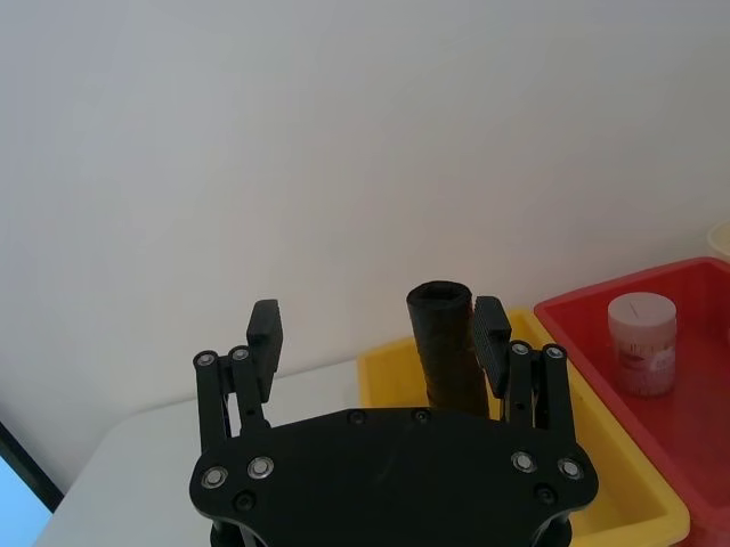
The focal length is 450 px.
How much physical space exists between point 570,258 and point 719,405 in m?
0.21

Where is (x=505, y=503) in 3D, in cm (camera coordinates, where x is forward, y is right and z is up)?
(9.3, 3.0, -4.8)

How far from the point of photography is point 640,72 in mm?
449

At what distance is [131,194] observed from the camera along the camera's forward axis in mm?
440

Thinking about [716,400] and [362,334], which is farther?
[362,334]

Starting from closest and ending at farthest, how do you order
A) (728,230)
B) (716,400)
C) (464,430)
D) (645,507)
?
(464,430)
(645,507)
(716,400)
(728,230)

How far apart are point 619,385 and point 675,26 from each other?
346mm

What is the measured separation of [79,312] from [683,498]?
542 mm

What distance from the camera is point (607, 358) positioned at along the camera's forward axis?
0.45 meters

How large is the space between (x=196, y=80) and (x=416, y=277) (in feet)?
0.97

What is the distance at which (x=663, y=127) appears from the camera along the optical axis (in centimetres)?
47.7

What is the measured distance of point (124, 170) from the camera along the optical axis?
432 millimetres

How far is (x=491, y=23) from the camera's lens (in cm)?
40.7

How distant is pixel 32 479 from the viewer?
54.9 cm

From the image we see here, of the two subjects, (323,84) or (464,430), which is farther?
(323,84)

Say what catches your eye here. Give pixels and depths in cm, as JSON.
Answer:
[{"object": "bag", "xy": [441, 341], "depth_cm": 32.3}]

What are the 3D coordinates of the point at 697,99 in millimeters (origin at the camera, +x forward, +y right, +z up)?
(467, 350, 184)

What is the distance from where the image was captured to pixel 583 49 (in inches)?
16.87
